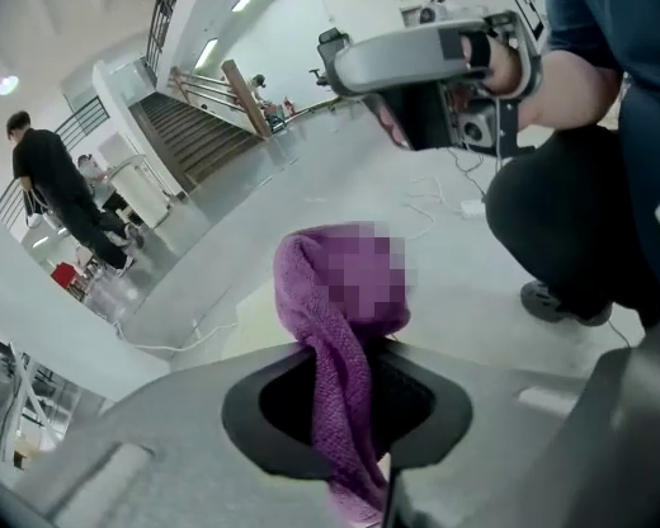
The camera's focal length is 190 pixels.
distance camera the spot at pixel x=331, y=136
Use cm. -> 113.5 cm
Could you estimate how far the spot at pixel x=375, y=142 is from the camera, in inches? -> 57.7 in
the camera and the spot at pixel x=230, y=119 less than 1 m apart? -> No
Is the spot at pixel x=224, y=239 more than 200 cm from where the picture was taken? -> No
